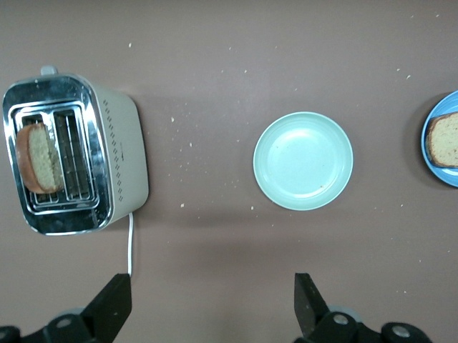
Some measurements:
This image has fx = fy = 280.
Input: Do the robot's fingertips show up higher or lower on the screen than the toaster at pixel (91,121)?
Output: lower
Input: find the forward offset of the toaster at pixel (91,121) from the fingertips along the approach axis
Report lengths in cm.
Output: 26.0 centimeters
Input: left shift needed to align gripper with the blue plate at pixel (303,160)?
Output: no
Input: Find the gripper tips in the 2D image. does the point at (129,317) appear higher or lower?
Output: lower
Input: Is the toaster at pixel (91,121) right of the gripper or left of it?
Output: left
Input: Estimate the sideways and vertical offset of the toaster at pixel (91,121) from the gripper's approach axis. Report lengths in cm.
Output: left: 20.0 centimeters and up: 12.0 centimeters
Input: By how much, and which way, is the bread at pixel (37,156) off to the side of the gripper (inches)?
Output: left: 10.5 inches
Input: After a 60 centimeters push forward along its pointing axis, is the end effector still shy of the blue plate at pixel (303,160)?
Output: no
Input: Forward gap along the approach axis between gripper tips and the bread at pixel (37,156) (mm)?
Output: 235 millimeters
